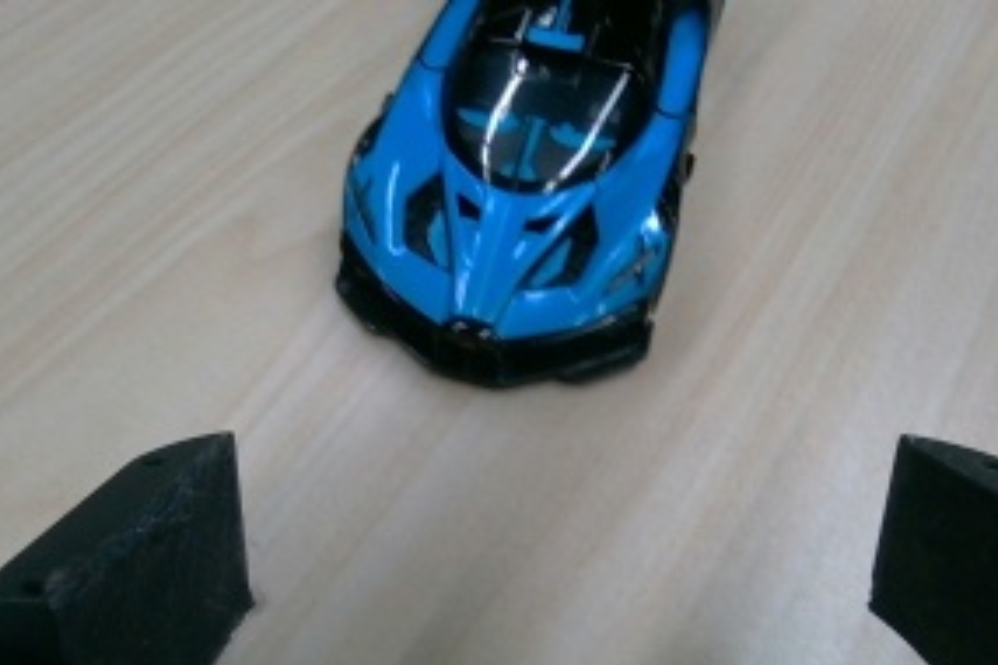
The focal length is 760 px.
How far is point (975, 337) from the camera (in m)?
0.163
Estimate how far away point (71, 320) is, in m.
0.162
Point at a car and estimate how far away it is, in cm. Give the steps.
Location: (523, 194)
Opposite edges: (351, 156), (677, 205)
Apparent size = √((677 - 351)² + (205 - 156)²) = 330 px
True size ≈ 6.6 cm
Depth = focal length · true size / apparent size = 760 · 6.6 / 330 = 15.2 cm
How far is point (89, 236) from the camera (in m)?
0.173
